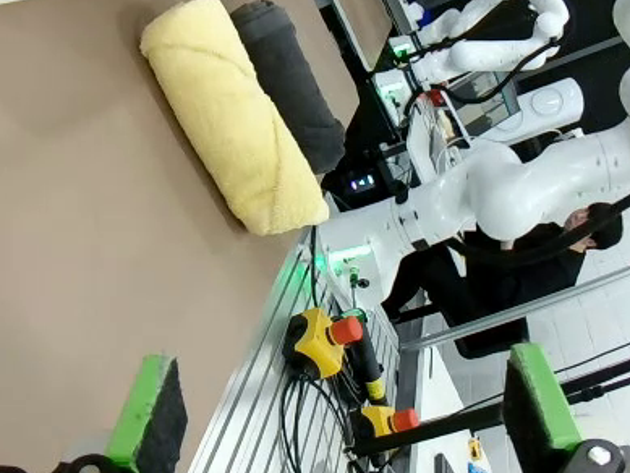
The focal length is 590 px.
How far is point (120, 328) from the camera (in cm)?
33.9
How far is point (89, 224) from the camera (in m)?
0.346
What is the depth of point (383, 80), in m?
2.203
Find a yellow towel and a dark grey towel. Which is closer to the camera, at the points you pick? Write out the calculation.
Yellow towel: pixel (232, 112), depth: about 47.2 cm
Dark grey towel: pixel (290, 81), depth: about 62.6 cm
Comparison: 47.2 < 62.6
Closer: yellow towel
